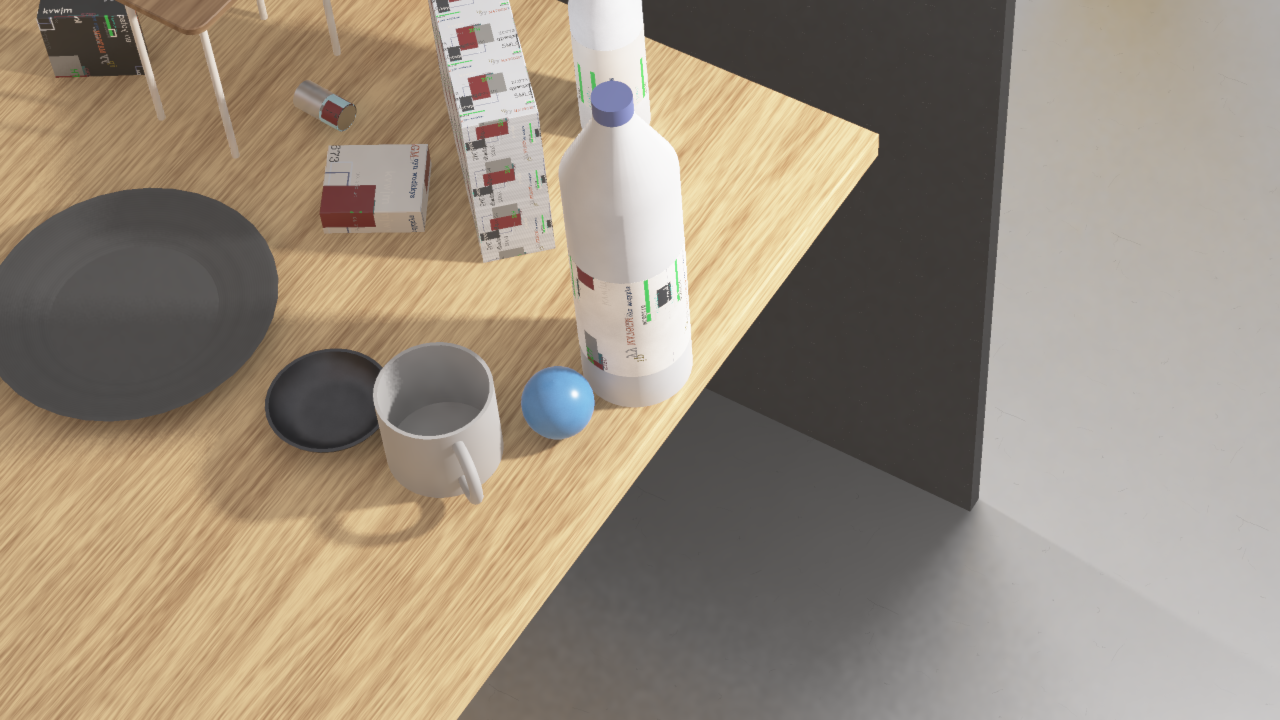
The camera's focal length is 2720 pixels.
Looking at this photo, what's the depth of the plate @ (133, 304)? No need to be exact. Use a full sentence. The plate @ (133, 304) lies at roughly 2.2 m from the camera.
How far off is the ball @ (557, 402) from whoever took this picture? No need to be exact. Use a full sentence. The distance from the camera to the ball @ (557, 402) is 2.1 m.
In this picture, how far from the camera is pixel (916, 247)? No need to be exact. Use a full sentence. Pixel (916, 247) appears at a camera distance of 2.8 m.
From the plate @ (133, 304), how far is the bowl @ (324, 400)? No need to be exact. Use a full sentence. Measured in 3D, the distance from the plate @ (133, 304) to the bowl @ (324, 400) is 0.2 m.
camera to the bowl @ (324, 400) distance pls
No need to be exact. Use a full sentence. Seen from the camera, the bowl @ (324, 400) lies at a depth of 2.1 m.
